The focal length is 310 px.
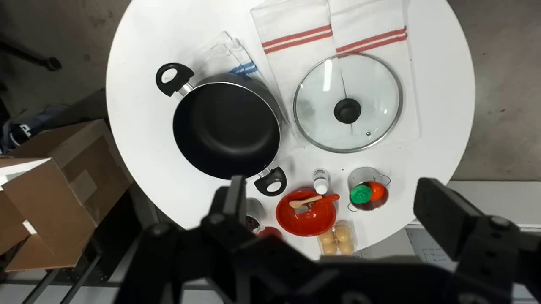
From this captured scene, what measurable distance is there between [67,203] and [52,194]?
5.5 cm

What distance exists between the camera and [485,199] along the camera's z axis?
4.875 ft

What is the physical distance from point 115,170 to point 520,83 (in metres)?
1.78

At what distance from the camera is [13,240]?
3.423 ft

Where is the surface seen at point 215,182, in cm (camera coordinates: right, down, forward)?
(-16.1, 8.2, 88.4)

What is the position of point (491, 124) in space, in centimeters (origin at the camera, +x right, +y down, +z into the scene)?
(103.7, -13.5, 146.6)

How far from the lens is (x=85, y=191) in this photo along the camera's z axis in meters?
1.09

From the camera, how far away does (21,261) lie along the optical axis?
101.7cm

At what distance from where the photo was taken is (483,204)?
4.788 feet

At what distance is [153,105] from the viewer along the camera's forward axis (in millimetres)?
777

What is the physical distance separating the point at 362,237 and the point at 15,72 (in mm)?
1772

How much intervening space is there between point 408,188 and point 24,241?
130.3cm

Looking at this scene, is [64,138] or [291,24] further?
[64,138]

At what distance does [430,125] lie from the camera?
0.74 meters

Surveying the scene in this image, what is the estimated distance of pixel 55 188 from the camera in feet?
3.17

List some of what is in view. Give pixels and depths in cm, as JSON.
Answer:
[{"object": "white bottle", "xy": [321, 181], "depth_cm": 78.3}, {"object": "small steel pot", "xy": [366, 175], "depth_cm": 79.3}, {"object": "red bowl", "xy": [307, 218], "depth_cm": 88.5}]

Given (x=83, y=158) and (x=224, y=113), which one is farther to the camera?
(x=83, y=158)

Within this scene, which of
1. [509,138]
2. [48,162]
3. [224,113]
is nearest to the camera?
[224,113]
